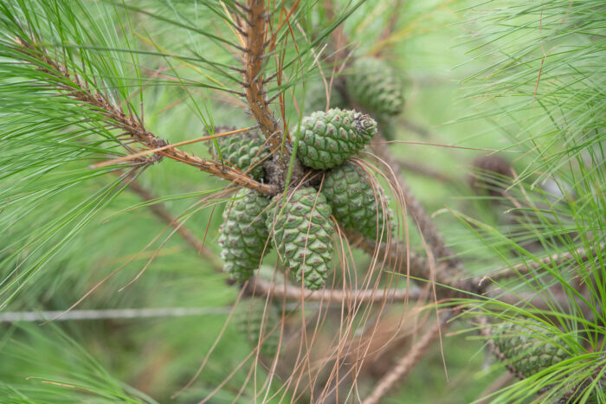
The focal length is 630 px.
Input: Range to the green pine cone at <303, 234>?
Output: It's roughly 44.9 centimetres from the lens.
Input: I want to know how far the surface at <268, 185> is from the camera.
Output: Looks like 47.6 centimetres.
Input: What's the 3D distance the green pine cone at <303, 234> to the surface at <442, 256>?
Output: The distance is about 23.3 centimetres.
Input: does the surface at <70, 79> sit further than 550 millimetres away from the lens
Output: No.
